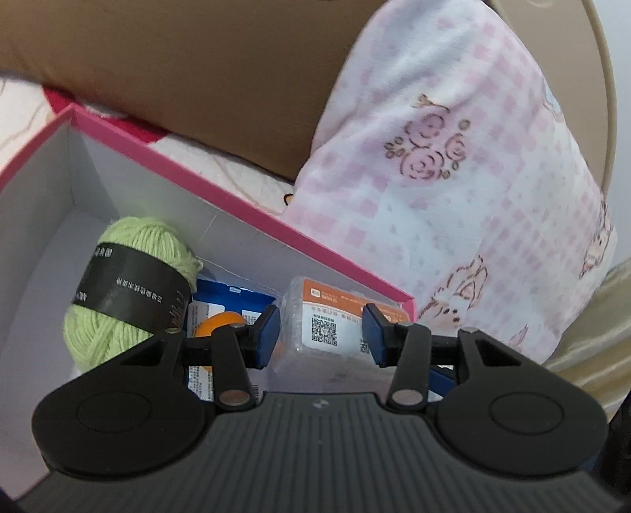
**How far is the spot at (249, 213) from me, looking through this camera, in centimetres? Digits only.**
17.1

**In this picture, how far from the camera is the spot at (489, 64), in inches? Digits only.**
7.3

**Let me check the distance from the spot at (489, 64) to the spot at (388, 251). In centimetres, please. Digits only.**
19.1

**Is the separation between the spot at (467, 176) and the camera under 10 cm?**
Nope

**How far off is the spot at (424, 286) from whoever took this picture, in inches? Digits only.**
10.8

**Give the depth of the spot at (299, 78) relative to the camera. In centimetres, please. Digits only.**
22.7

